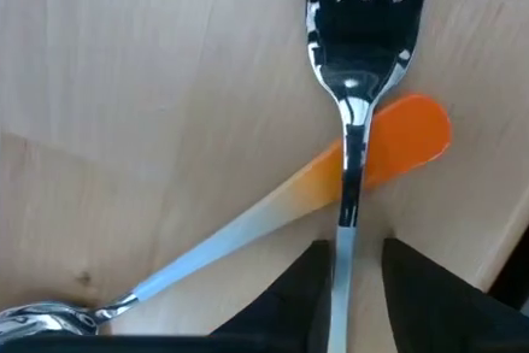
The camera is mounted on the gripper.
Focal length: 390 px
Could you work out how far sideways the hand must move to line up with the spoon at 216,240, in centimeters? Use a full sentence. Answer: Relative to the jaws, the side-to-side position of the spoon at 216,240 is 3.9 cm to the left.
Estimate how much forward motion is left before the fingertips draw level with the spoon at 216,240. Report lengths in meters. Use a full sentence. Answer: The approach-axis offset between the TCP and the spoon at 216,240 is 0.006 m.
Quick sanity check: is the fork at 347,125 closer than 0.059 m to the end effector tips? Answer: Yes
